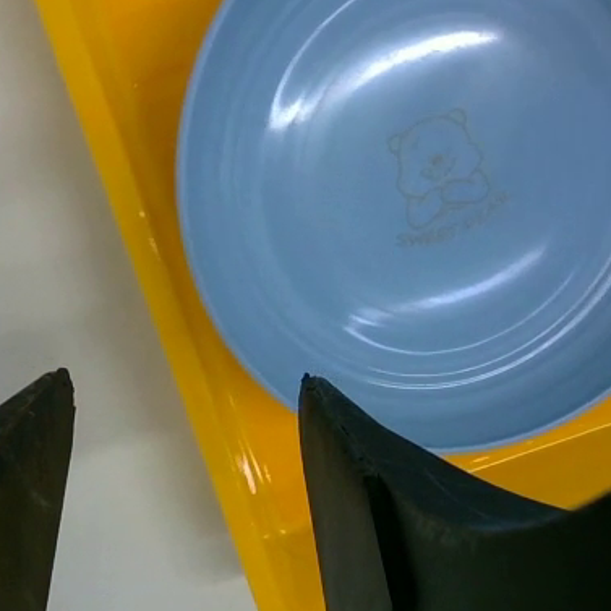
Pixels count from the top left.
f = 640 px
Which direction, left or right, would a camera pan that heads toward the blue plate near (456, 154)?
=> Right
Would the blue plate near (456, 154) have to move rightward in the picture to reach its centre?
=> No
